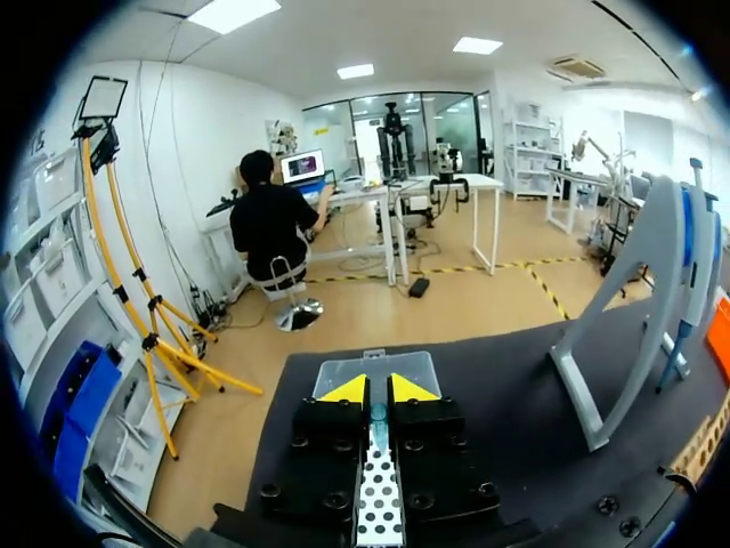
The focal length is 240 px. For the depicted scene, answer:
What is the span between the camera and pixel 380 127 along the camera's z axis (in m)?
2.446

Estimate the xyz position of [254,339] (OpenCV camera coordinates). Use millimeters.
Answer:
(-873, 381, 1546)

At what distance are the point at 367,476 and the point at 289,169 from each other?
78.11 inches

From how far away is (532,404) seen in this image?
222 mm

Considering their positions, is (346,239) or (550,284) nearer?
(550,284)

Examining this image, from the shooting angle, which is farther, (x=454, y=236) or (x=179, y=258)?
(x=454, y=236)

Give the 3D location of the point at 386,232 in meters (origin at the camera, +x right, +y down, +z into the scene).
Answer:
(0.060, -0.370, 1.644)

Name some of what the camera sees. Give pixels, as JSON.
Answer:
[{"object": "clear box", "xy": [376, 368]}]

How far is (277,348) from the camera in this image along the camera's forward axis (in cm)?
144.5

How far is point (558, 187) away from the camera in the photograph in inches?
137.84

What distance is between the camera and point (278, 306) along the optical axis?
1858 mm

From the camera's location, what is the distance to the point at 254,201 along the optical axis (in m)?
1.143

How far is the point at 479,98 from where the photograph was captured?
150.82 inches

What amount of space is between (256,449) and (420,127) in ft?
19.218

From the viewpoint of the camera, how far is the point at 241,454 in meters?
0.821

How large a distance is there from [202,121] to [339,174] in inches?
150.24

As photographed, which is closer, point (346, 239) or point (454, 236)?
point (454, 236)

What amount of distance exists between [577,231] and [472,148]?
11.062 feet
